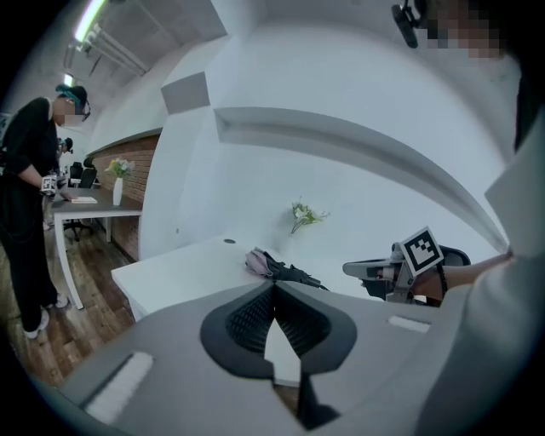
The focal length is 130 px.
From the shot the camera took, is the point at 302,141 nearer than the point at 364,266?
No

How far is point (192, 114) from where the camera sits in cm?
57.8

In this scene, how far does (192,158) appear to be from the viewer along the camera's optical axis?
0.587 metres

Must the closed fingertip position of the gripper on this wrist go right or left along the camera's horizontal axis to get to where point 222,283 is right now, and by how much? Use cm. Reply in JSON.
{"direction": "left", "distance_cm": 14.7}

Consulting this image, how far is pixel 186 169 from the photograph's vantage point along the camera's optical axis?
0.581m

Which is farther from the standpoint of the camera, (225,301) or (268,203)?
(268,203)

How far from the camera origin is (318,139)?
64.8 centimetres

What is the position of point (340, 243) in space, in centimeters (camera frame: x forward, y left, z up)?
(65.1, -37.1, -14.1)

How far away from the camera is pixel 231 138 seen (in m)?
0.735

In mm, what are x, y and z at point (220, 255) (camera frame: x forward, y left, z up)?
(475, 207, -152)

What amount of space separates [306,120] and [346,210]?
52.7 cm

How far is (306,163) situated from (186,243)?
838 millimetres

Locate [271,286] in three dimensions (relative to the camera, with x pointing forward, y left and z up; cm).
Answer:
(9.6, 0.1, -5.6)

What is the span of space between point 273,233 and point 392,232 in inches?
27.89

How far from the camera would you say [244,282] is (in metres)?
0.354

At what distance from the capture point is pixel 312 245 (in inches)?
26.64

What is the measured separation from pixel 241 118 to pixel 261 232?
2.338ft

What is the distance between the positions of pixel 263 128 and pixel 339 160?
49.1cm

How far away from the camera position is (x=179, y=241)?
0.627 meters

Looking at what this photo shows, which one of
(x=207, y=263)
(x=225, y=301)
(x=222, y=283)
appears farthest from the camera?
(x=207, y=263)

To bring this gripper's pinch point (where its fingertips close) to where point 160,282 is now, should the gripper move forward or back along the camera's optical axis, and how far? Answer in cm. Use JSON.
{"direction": "forward", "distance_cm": 12.3}

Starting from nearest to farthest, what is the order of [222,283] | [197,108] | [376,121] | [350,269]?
[350,269]
[222,283]
[376,121]
[197,108]

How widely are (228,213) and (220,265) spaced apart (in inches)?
15.68

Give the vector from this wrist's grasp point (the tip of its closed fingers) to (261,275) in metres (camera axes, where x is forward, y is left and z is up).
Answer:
(0.297, 0.044, -0.141)

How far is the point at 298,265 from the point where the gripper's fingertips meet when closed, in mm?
510

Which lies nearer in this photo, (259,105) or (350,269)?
(350,269)

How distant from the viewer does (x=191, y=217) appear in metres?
0.685
